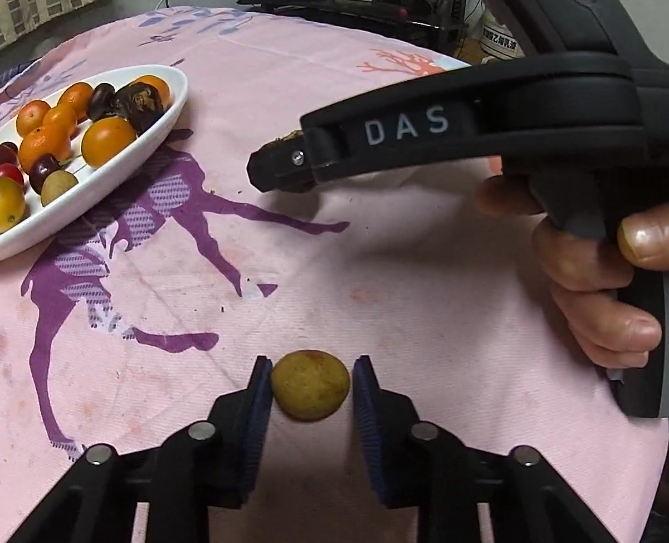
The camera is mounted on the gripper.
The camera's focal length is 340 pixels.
excess range of the surface at column 238, row 50 relative to the surface at column 137, row 229: 15.9 centimetres
the surface at column 303, row 465/the surface at column 543, row 185 farther from lens: The surface at column 303, row 465
dist the surface at column 543, row 326 to the surface at column 220, row 513: 15.2 centimetres
depth at the surface at column 566, row 433: 10.3 centimetres
the surface at column 543, row 326 range from camera: 13.4 centimetres
